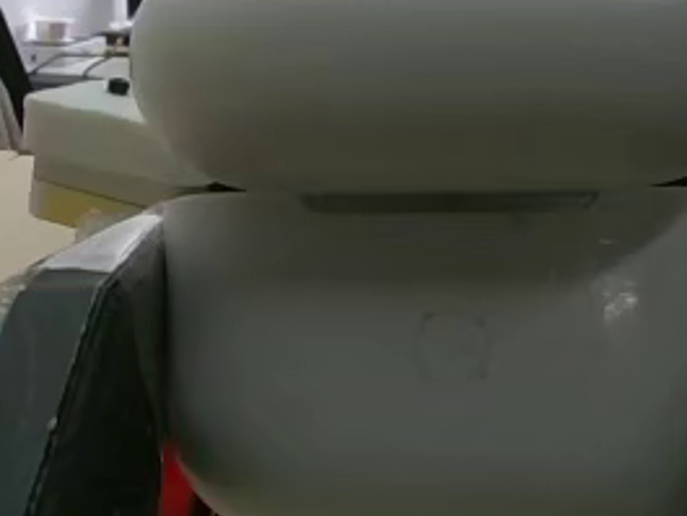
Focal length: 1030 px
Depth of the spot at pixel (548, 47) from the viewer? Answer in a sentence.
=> Seen from the camera, the spot at pixel (548, 47) lies at a depth of 74 mm.
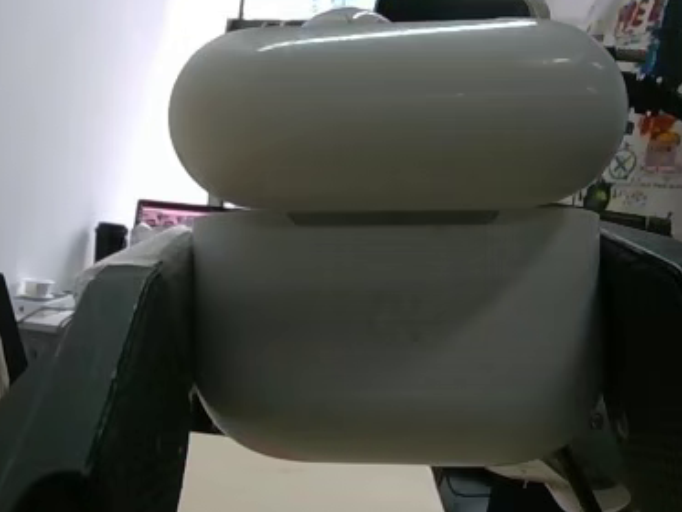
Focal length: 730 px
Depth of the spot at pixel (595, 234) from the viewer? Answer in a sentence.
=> Seen from the camera, the spot at pixel (595, 234) lies at a depth of 91 mm.
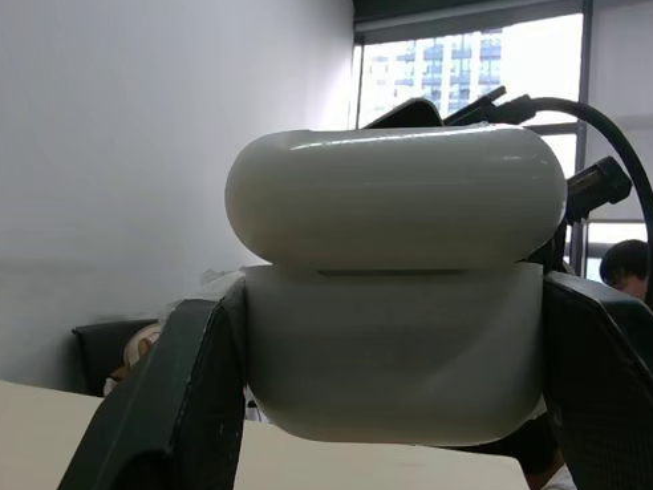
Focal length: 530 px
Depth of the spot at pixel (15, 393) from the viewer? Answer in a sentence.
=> Seen from the camera, the spot at pixel (15, 393) lies at a depth of 798 mm.
